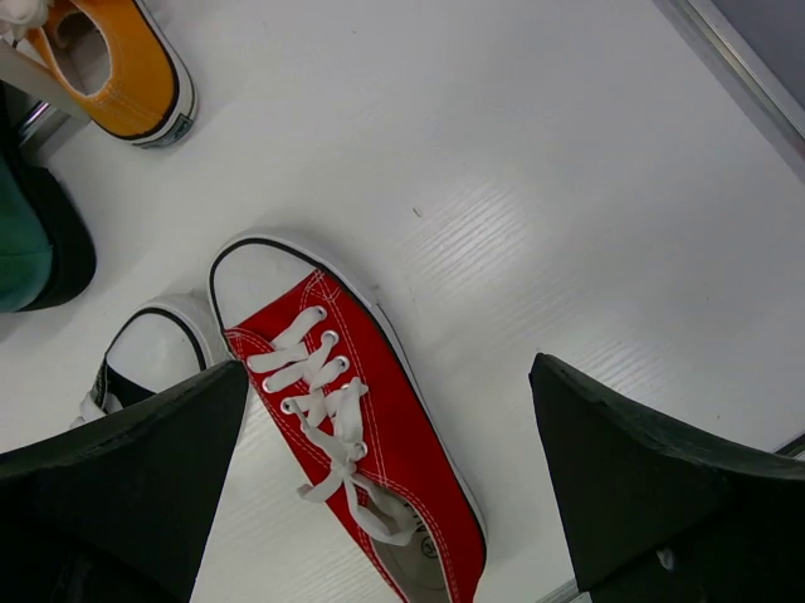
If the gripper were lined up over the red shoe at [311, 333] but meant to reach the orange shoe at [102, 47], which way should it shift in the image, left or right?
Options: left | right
left

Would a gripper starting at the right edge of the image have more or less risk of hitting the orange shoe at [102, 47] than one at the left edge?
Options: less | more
less

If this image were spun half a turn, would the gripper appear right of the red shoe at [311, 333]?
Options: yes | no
no

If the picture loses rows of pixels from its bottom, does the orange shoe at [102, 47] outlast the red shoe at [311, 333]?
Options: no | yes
yes

